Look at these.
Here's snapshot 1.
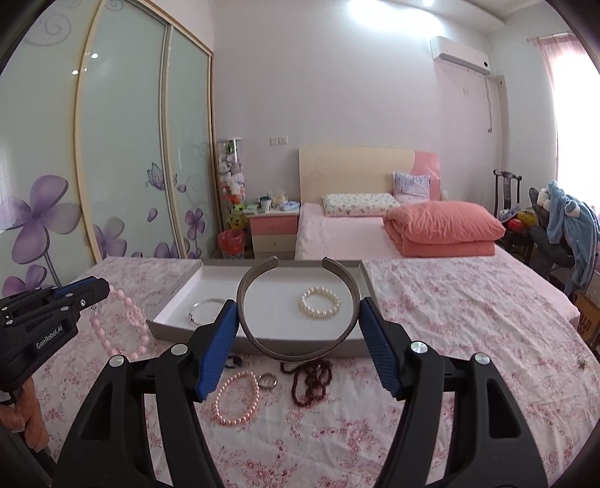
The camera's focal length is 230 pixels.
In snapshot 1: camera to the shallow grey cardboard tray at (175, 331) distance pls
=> 0.26 meters
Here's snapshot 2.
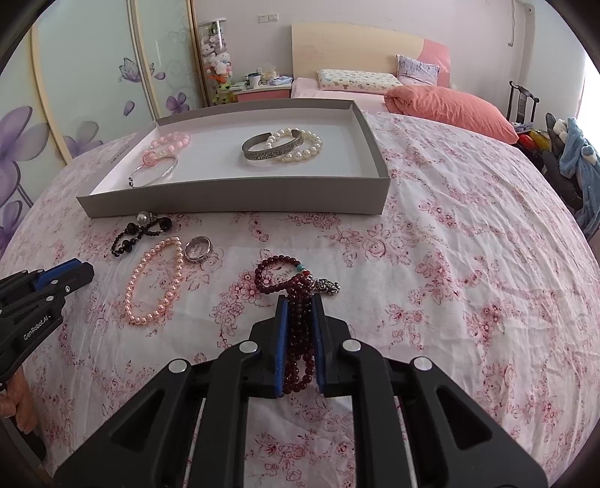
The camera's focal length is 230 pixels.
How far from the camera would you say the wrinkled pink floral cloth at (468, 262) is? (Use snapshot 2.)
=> 0.14 meters
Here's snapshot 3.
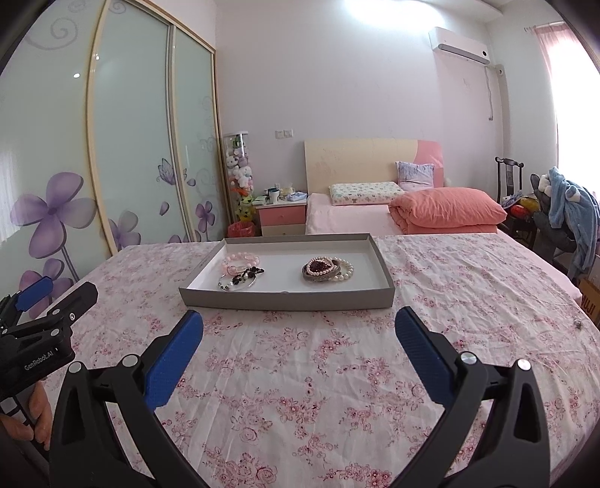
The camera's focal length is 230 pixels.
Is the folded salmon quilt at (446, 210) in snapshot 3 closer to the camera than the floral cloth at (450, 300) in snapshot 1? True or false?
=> false
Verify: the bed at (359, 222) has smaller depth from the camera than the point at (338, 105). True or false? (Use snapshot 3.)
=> true
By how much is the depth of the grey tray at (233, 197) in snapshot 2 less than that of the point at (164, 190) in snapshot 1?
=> 1.24 meters
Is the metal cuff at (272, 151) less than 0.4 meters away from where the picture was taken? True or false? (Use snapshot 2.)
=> true
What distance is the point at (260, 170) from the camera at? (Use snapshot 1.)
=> 2.22 meters
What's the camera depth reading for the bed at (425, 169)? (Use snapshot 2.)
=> 0.22 meters
